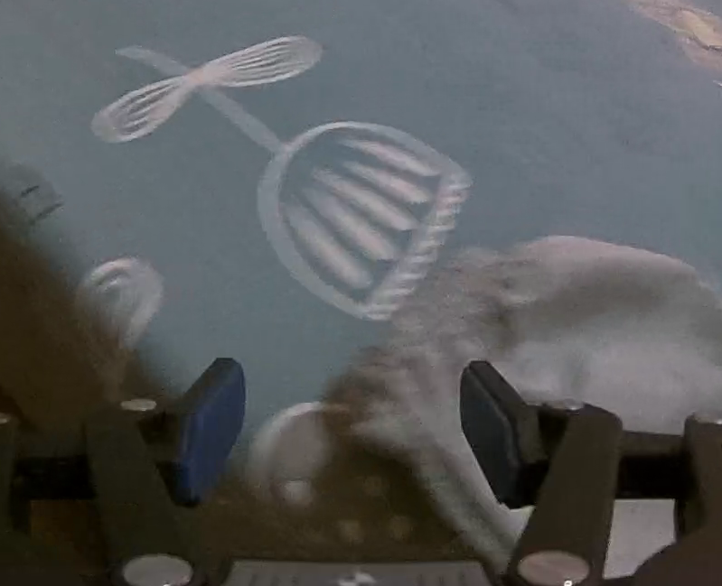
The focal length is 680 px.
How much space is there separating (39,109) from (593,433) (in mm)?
246

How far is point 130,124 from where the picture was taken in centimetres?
26.1

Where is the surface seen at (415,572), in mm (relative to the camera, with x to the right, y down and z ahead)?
(5, 28, 64)

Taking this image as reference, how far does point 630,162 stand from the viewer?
1.189 feet

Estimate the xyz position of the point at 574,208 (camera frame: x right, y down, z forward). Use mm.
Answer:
(106, -40, 321)

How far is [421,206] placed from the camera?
0.945 ft

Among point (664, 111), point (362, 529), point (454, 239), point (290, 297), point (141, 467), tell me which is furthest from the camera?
point (664, 111)

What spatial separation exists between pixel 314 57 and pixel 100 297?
17.3 cm

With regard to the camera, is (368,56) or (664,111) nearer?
(368,56)

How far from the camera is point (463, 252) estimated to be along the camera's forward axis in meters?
0.28

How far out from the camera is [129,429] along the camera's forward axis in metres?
0.10

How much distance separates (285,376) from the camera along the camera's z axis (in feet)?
0.73

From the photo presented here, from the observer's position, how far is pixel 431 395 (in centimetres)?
19.6

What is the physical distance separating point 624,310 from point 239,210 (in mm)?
151

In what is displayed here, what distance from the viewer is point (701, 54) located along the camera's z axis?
0.51 meters

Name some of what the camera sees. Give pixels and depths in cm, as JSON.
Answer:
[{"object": "garment", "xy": [616, 330], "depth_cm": 24.0}]

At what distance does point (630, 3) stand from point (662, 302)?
381 mm

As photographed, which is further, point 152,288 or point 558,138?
point 558,138
